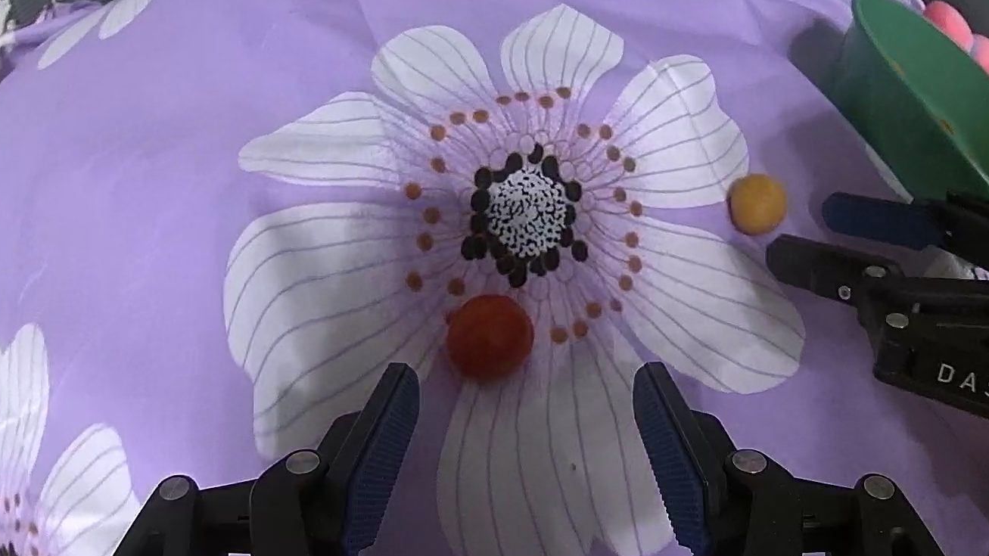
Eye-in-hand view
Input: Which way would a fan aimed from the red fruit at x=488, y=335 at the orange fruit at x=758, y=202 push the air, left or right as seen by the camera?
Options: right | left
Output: right
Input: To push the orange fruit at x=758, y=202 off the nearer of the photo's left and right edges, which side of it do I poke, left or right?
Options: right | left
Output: left
